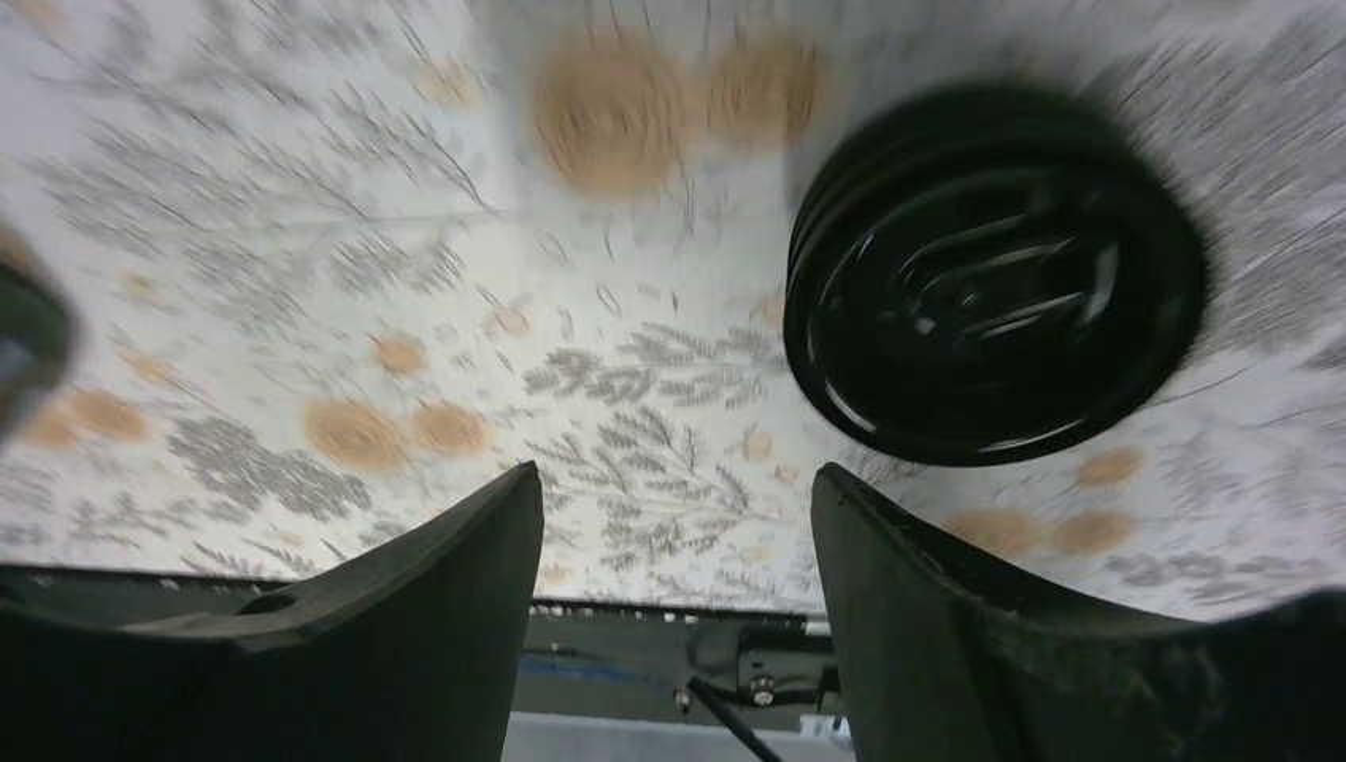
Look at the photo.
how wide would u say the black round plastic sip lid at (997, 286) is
Approx. 8.6 cm
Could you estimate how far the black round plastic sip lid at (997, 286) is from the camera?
Approx. 16.6 cm
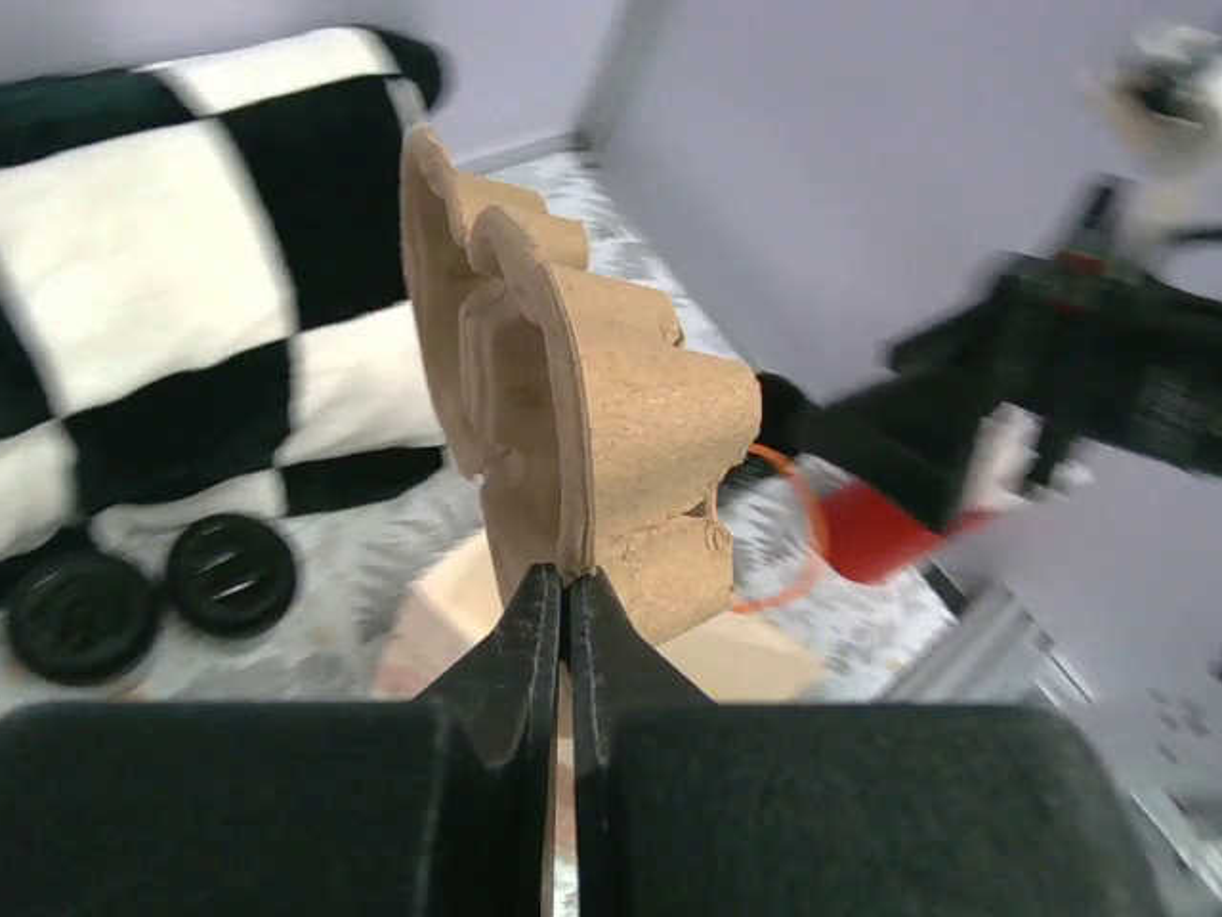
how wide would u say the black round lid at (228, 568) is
Approx. 8.0 cm
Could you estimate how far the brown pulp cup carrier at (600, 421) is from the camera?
Approx. 13.5 cm
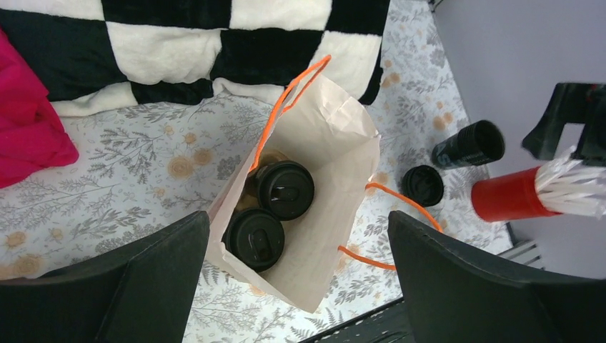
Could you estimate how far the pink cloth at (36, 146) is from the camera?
Approx. 39.9 cm
